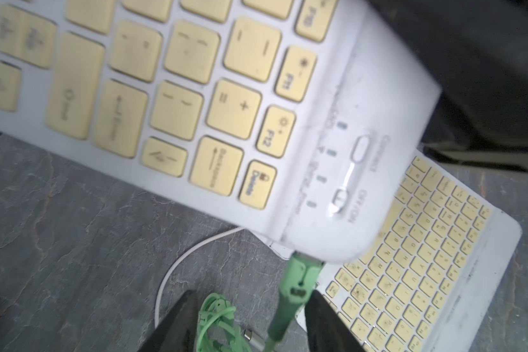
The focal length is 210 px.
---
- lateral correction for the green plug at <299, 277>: right
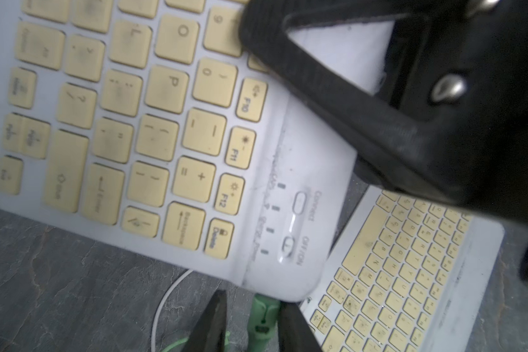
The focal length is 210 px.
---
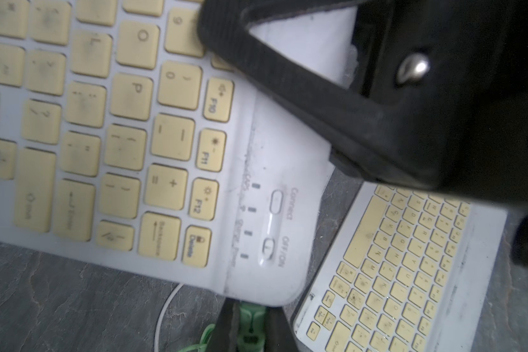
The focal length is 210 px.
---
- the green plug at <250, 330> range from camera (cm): 8
